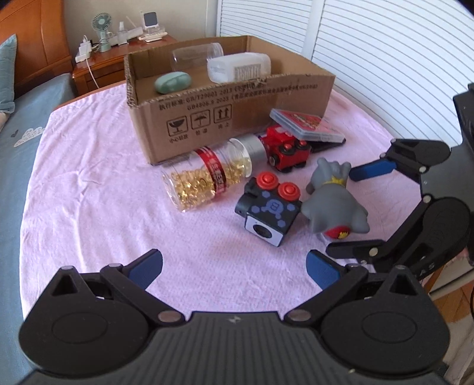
For the black cube toy @ (x=269, y=205), the width is 48 millimetres.
When the cardboard box and the white plastic bottle @ (x=244, y=66) are compared by distance to the camera, the closer is the cardboard box.
The white plastic bottle @ (x=244, y=66) lies at a distance from the red toy train @ (x=287, y=152) of about 172 millimetres.
